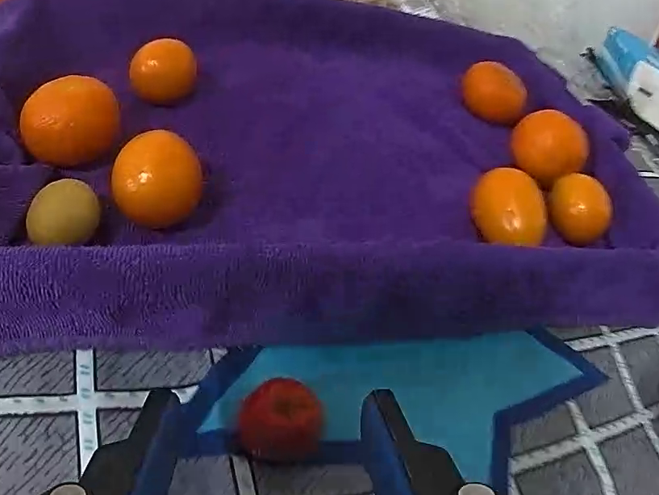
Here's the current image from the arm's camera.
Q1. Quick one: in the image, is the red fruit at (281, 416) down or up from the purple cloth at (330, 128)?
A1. down

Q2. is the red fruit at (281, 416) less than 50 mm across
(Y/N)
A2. Y

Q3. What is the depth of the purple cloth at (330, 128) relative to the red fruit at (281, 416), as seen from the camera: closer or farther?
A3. farther

